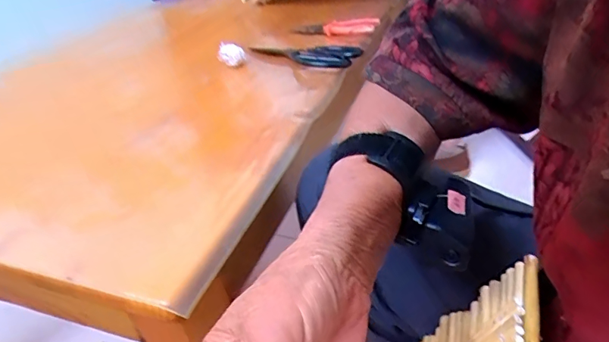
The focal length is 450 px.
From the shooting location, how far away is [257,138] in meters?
0.480

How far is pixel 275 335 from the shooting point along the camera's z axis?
183 millimetres

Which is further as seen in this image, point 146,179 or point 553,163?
point 146,179

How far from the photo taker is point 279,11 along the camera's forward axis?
2.763 feet

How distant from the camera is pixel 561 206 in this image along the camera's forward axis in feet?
0.808

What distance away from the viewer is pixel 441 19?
11.61 inches

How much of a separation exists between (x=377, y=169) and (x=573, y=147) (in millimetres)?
102

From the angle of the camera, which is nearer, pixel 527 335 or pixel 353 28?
pixel 527 335

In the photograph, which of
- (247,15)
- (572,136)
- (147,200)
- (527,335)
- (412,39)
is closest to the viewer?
(572,136)

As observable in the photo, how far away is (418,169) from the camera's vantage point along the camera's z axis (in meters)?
0.293

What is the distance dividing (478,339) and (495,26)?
22.1cm

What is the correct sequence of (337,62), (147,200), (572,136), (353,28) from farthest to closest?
(353,28), (337,62), (147,200), (572,136)

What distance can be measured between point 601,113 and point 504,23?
0.077 m

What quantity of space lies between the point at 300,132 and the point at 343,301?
0.277m

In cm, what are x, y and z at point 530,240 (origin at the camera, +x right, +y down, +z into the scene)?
(21.1, 6.5, 42.3)

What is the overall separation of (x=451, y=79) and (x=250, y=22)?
25.83 inches

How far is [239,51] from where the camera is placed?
63.4 cm

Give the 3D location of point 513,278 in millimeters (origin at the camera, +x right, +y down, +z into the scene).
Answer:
(160, 82, 347)

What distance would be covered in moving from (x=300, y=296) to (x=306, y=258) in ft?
0.077

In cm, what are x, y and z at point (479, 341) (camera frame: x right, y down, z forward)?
(12.7, 12.5, 33.1)

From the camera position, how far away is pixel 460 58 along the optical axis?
0.294 m

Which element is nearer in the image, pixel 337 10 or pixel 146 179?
pixel 146 179

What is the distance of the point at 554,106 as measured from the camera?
0.742 ft
